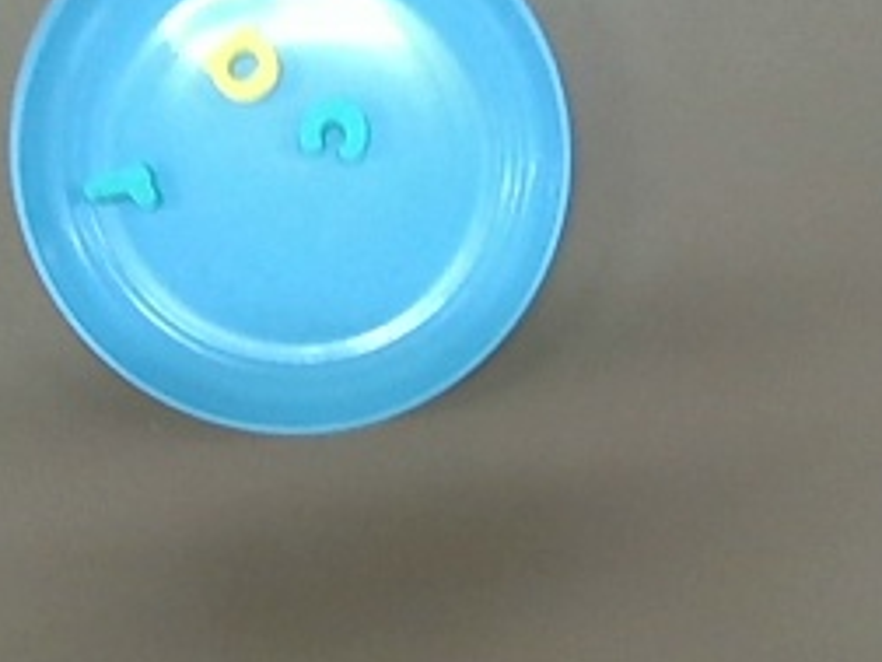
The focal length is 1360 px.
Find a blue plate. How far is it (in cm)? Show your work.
Pixel: (292, 159)
Opposite edges: (12, 154), (568, 154)
Apparent span = 568 - 12 = 556 px
Real span ≈ 19.6 cm
Distance from the camera = focal length * real span / apparent span = 1360 * 19.6 / 556 = 47.9 cm
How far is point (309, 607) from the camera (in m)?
0.533
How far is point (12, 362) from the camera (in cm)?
51.4
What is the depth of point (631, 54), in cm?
49.9
